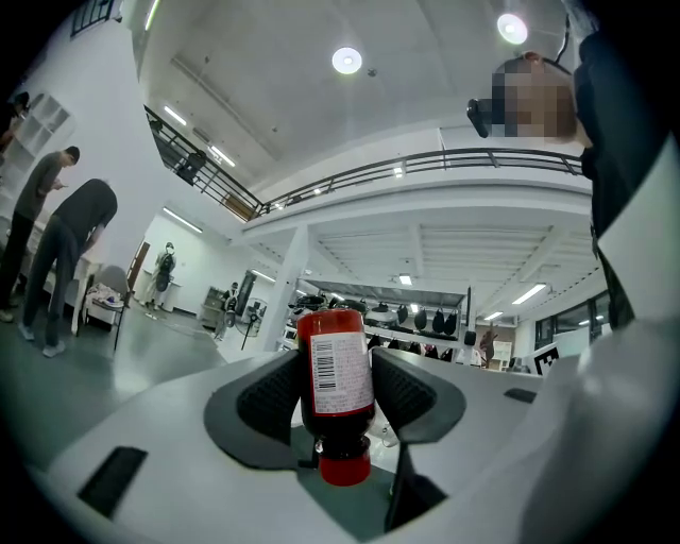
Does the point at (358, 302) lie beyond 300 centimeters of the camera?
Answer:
no
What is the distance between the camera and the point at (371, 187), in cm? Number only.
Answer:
175
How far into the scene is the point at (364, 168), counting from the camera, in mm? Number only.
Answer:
2451
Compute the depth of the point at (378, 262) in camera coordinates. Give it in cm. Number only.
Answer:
336
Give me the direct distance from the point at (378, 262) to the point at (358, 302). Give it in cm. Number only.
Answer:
193
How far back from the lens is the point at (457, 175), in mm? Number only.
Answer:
1205
